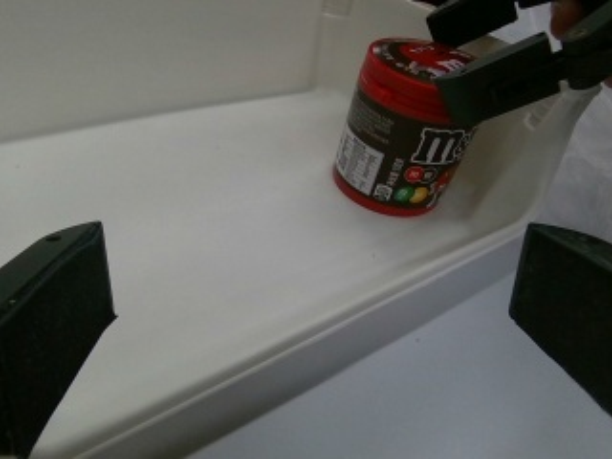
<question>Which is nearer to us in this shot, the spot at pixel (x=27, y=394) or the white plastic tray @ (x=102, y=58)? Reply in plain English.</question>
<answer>Of the two, the spot at pixel (x=27, y=394) and the white plastic tray @ (x=102, y=58), the one nearest the camera is the spot at pixel (x=27, y=394).</answer>
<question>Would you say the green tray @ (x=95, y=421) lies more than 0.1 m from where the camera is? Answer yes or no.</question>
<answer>I'd need a view that shows the green tray, and this one doesn't.</answer>
